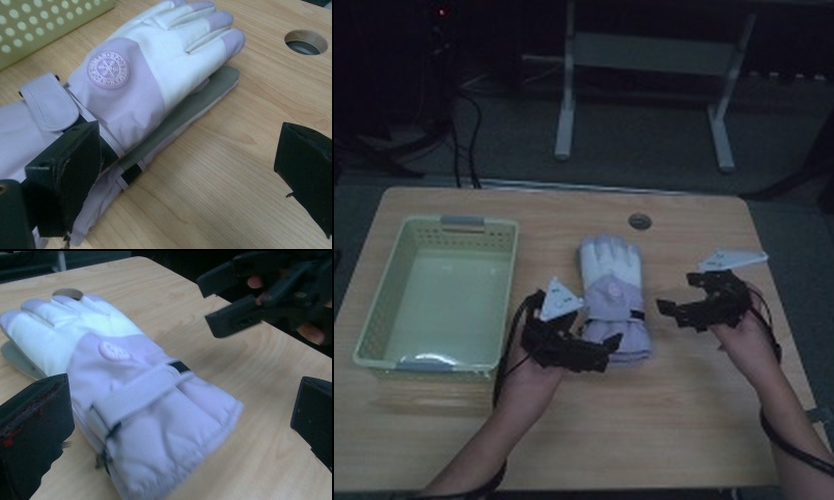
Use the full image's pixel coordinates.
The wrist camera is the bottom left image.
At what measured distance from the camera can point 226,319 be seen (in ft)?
0.582

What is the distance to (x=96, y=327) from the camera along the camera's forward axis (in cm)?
21.1

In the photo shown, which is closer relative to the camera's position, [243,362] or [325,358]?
[243,362]

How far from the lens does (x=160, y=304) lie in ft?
1.328

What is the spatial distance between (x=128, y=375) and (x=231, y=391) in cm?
15.8

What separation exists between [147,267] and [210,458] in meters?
0.445

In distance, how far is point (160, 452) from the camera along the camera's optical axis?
0.147m

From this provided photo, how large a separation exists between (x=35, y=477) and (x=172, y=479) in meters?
0.094

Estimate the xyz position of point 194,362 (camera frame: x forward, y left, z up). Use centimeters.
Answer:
(31.2, -3.9, 1.8)

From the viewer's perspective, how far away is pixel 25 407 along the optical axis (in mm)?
61

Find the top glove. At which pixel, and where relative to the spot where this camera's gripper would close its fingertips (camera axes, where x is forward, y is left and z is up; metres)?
(123, 387), offset (0.058, 0.040, -0.003)

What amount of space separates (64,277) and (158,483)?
0.421 meters

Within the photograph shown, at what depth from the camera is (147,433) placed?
155 millimetres

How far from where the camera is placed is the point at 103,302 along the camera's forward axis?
252mm

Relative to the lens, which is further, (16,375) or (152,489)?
(16,375)

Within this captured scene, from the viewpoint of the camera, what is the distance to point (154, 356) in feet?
0.679

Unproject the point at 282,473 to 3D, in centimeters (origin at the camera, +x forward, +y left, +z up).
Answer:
(22.3, -11.5, -9.7)

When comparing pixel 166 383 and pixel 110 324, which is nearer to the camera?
pixel 166 383
